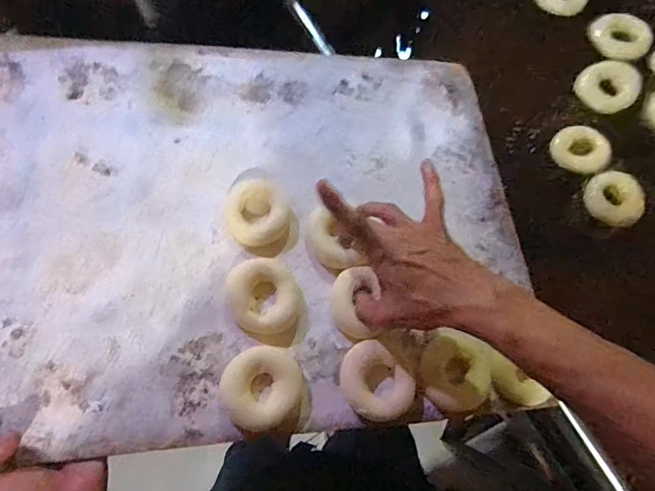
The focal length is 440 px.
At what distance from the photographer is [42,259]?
1.193 feet

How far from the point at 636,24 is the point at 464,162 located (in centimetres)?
34.6

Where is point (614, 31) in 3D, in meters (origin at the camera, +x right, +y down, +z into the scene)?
(0.389, -0.294, 0.666)

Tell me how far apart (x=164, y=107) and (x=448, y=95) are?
344mm

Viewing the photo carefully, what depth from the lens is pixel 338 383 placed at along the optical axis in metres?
0.40

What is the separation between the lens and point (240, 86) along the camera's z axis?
1.604 ft

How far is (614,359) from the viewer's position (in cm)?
30.1

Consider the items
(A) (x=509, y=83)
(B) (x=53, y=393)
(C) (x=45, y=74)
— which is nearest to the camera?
(B) (x=53, y=393)

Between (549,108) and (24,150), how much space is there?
651mm

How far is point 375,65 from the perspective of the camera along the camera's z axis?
0.56 meters

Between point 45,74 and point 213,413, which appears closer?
point 213,413

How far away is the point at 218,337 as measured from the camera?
0.39 metres

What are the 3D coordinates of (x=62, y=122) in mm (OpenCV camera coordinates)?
(-268, -125, 413)

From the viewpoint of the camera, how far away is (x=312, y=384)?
1.301ft

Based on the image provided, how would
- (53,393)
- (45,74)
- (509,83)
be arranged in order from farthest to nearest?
(509,83)
(45,74)
(53,393)

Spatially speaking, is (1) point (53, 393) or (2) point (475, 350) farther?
(2) point (475, 350)

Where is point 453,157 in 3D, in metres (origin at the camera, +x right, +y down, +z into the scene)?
(0.145, -0.103, 0.540)

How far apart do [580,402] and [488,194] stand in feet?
0.90

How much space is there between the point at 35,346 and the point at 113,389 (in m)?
0.07

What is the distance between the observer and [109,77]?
0.45 m

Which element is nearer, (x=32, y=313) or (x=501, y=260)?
(x=32, y=313)

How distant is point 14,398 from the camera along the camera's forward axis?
32.0cm

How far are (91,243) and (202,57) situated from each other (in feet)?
0.82
